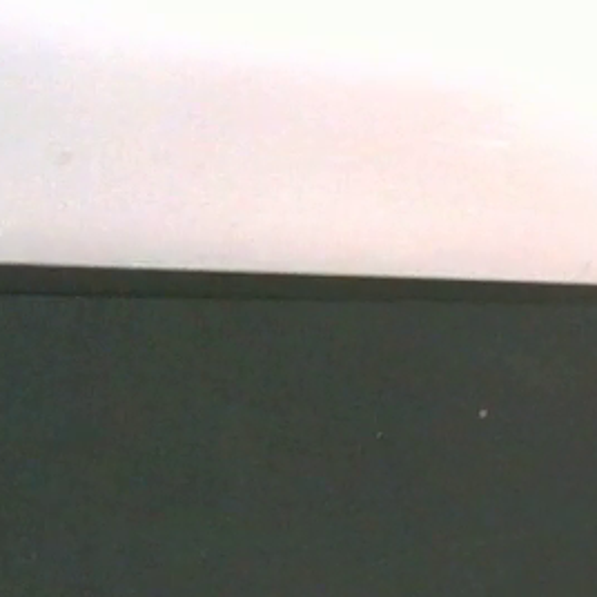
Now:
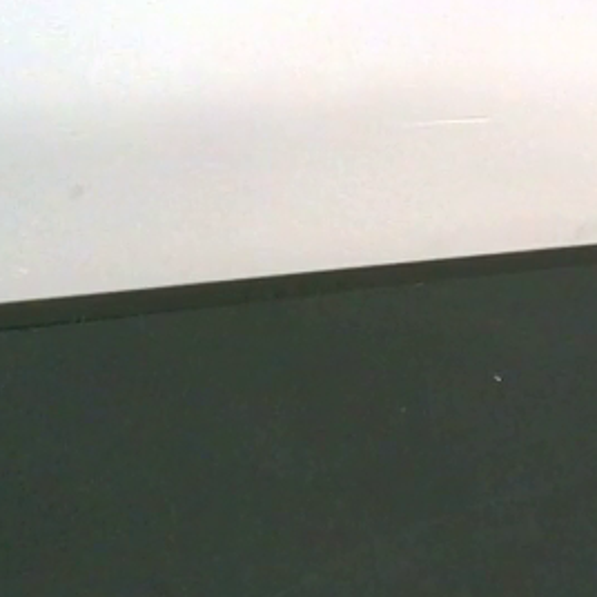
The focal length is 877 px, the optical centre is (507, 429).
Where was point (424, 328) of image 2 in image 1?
[413, 349]
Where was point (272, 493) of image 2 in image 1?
[231, 506]
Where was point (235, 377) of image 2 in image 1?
[207, 375]
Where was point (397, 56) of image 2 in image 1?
[425, 66]
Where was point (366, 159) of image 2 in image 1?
[377, 165]
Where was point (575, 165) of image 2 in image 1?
[591, 202]
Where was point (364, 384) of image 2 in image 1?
[342, 400]
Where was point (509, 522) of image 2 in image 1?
[476, 568]
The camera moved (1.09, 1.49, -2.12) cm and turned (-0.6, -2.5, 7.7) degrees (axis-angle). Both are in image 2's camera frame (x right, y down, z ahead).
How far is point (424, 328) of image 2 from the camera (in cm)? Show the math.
In image 1: (413, 349)
Lens distortion: small
Corrected for the turn = (413, 349) rotated by (0.6, 2.5, -7.7) degrees = (441, 351)
Disparity in y = 351 - 328 = 23 px
Pixels from centre = 351 - 429 = -78 px
Depth = (focal length * move down - pixels from centre * move ahead) / disparity = (877 * 1.49 - (-78) * (-2.12)) / 23 = (1306.73 - 165.36) / 23 = 1141.37 / 23 = 49.6 cm
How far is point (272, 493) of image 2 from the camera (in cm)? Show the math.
In image 1: (231, 506)
Lens distortion: small
Corrected for the turn = (231, 506) rotated by (0.6, 2.5, -7.7) degrees = (285, 529)
Disparity in y = 529 - 493 = 36 px
Pixels from centre = 529 - 429 = 100 px
Depth = (focal length * move down - pixels from centre * move ahead) / disparity = (877 * 1.49 - 100 * (-2.12)) / 36 = (1306.73 - (-212)) / 36 = 1518.73 / 36 = 42.2 cm
